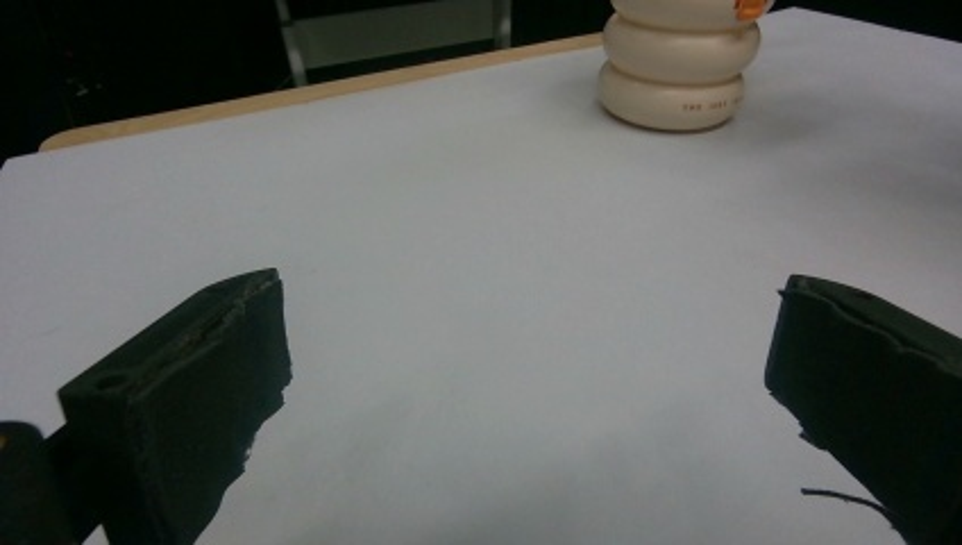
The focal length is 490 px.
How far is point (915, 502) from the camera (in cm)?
6.6
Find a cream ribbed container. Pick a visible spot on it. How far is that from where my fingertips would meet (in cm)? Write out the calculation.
Where the fingertips would meet: pixel (523, 305), depth ≈ 11.4 cm
Cream ribbed container: pixel (684, 44), depth ≈ 30.4 cm
Ahead = object depth − fingertip depth = 30.4 − 11.4 = 19.0 cm
Right of the fingertips ≈ 11.6 cm
Down from the fingertips ≈ -14.9 cm
Straight-line distance = √(ahead² + right² + down²) = √(19.0² + 11.6² + (-14.9)²) = 26.8 cm
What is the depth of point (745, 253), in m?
0.240
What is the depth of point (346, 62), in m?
1.696
